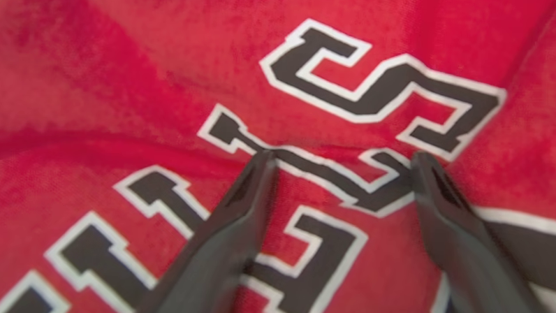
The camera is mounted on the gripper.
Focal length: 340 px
Give the depth of pixel <200, 265> relative to the camera. Roughly is fine. Use a full sentence.
=> The camera is separated from pixel <200, 265> by 0.07 meters.
Give the depth of pixel <494, 276> relative to the camera. Roughly is fine. Use a full sentence.
=> The camera is separated from pixel <494, 276> by 0.06 meters.
Give the depth of pixel <233, 232> relative to the camera. Roughly is fine. Use a full sentence.
=> The camera is separated from pixel <233, 232> by 0.08 meters.
